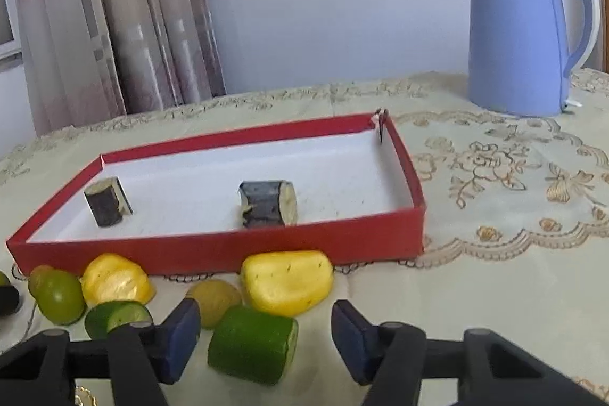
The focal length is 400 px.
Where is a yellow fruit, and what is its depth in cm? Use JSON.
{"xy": [112, 277], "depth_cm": 23.2}
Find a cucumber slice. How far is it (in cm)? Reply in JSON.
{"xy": [251, 344], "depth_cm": 16.4}
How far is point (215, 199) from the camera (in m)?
0.345
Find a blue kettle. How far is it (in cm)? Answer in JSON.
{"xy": [520, 61], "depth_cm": 40.3}
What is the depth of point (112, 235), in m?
0.322
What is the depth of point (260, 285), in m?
0.209
